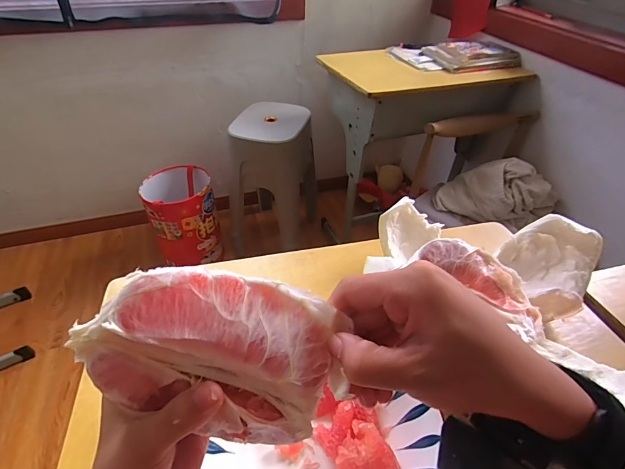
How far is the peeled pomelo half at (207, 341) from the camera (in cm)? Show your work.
Opposite edges: (68, 331), (348, 388)
Real size ≈ 16.4 cm
Apparent size = sqrt((348 - 68)^2 + (388 - 331)^2) = 286 px
Focal length ≈ 350 px
Distance = focal length * real size / apparent size = 350 * 16.4 / 286 = 20.1 cm
